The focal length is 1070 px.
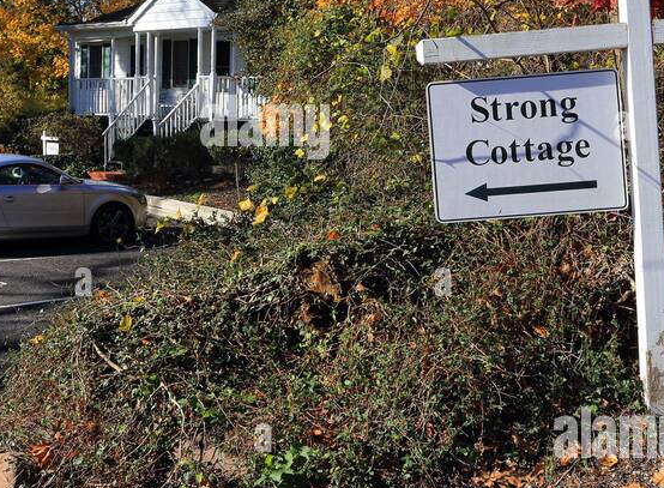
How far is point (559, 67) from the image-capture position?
7.38m

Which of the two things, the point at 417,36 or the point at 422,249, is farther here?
the point at 417,36

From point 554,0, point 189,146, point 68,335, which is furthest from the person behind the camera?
point 189,146

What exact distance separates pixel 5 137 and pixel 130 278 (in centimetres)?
2615

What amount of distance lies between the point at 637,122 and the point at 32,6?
44.3m

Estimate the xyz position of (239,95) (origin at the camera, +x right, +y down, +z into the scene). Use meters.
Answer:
(-2.42, -3.87, 27.48)

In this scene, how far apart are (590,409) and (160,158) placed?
1923 cm

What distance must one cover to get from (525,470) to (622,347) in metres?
1.08

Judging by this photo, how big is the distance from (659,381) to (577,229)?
3.83 ft

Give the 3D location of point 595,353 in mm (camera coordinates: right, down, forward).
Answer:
(1334, 550, 5578)

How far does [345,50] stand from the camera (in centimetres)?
852

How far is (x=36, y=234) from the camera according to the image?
1524 centimetres

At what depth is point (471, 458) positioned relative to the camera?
505 cm

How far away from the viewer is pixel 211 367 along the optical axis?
18.5 feet

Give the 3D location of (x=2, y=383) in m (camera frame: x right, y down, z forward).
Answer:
(-2.42, 1.02, 7.77)

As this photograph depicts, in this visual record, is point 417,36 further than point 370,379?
Yes

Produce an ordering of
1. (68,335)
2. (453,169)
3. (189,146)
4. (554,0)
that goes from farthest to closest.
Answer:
(189,146)
(554,0)
(68,335)
(453,169)

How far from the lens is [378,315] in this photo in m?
5.72

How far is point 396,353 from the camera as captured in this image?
536cm

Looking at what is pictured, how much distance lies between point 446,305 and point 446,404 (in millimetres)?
634

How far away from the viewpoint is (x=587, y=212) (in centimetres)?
521

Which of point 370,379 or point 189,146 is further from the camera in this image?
point 189,146

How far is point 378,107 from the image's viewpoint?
7547mm
